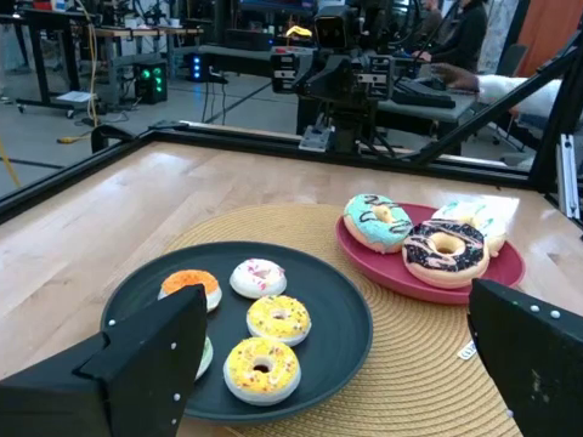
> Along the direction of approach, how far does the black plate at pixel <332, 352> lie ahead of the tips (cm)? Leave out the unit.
13.8
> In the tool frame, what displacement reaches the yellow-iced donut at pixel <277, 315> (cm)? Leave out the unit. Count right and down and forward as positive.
[-2.7, 11.4, 16.2]
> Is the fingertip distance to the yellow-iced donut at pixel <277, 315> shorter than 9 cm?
no
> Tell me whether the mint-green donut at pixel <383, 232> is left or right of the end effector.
right
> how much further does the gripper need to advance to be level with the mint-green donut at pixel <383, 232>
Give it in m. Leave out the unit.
0.297
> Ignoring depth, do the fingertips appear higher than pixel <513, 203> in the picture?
no
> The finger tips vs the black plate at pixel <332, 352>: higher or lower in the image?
higher
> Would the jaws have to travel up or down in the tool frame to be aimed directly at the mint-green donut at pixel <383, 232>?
down
